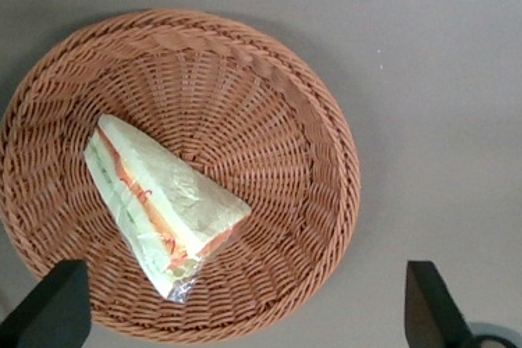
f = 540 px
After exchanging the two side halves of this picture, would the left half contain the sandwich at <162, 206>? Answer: no
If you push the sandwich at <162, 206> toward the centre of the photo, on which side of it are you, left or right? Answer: left
